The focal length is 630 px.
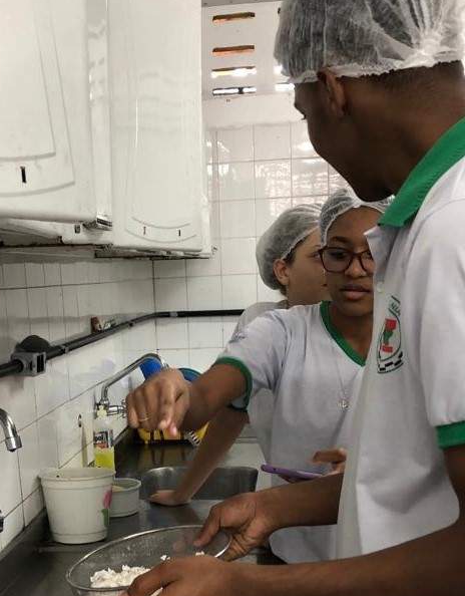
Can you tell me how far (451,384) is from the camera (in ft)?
1.89

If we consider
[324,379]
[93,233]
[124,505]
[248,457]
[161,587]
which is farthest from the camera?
[248,457]

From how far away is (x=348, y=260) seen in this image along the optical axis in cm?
145

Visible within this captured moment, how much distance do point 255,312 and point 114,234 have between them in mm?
1303

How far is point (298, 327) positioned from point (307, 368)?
121 mm

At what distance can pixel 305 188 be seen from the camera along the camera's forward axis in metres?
3.23

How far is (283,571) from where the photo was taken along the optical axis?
66 centimetres

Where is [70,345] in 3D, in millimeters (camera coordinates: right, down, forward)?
(-489, 144, 1900)

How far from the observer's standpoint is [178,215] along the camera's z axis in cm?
170

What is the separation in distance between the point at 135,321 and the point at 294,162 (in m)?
1.15

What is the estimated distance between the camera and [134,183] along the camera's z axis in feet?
4.79

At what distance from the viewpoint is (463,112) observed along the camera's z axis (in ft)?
2.40

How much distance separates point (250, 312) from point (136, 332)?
653mm

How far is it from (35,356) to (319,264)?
95cm

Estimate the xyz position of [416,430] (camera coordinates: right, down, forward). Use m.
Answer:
(0.21, 0.15, 0.70)

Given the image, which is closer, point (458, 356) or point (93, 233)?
point (458, 356)

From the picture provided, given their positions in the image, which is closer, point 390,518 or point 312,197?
point 390,518

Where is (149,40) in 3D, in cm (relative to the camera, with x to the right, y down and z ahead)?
(-20, -63, 154)

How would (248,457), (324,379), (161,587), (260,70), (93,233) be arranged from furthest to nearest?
(260,70)
(248,457)
(324,379)
(93,233)
(161,587)

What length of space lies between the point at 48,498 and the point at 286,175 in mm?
2120

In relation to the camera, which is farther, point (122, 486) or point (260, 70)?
point (260, 70)

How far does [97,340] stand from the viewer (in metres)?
2.23

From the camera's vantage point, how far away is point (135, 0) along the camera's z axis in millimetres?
1491
